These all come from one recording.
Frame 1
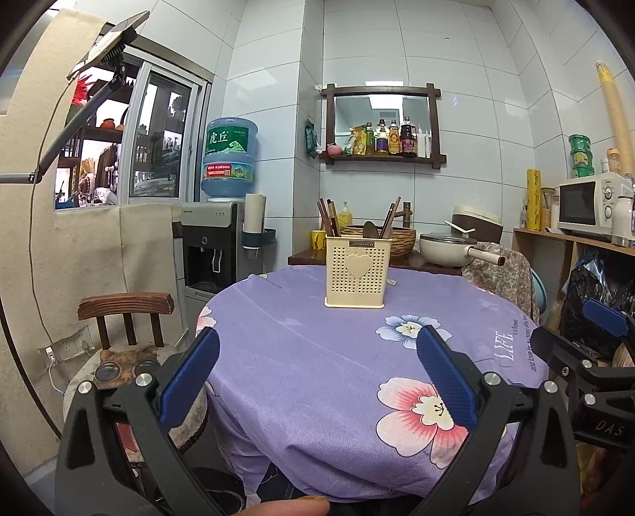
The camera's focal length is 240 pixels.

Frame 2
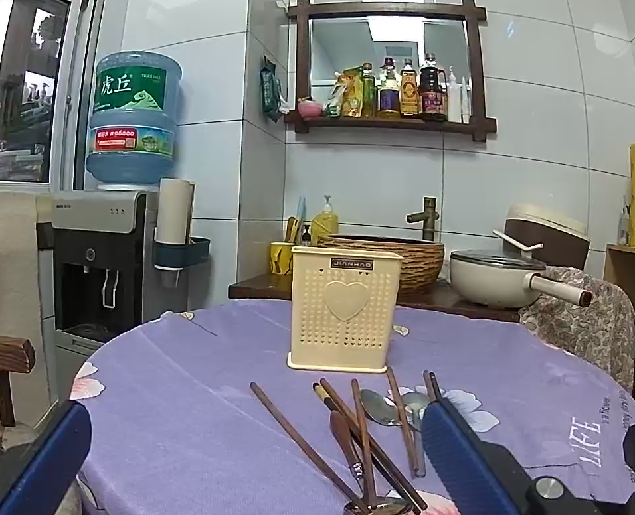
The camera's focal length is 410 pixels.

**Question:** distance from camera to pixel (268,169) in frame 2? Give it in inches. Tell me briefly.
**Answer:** Close to 54.4 in.

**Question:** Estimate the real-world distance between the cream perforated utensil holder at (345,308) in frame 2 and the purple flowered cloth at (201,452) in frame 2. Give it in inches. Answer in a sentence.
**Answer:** They're about 10.5 in apart.

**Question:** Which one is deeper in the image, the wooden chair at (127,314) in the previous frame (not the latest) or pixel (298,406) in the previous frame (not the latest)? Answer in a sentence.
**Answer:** That would be the wooden chair at (127,314) in the previous frame (not the latest).

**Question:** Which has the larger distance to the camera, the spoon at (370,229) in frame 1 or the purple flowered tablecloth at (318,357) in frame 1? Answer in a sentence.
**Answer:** The spoon is more distant.

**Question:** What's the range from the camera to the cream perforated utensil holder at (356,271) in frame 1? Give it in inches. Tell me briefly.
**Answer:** Somewhere near 20.3 in.

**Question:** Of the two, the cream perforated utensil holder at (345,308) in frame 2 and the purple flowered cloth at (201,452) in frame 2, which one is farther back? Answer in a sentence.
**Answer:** That's the cream perforated utensil holder.

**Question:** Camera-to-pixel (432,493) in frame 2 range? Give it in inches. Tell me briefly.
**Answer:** 10.6 in.

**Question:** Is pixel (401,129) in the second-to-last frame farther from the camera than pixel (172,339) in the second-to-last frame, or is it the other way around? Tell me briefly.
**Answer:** Looks like pixel (401,129) in the second-to-last frame.

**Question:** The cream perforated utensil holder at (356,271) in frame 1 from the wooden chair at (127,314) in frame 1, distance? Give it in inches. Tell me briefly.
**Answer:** Around 21.9 in, point to point.

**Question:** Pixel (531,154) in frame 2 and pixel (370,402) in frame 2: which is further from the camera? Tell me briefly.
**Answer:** Pixel (531,154) in frame 2, I'd say.

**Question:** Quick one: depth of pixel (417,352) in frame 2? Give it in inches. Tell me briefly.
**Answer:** Estimated at 24.3 in.

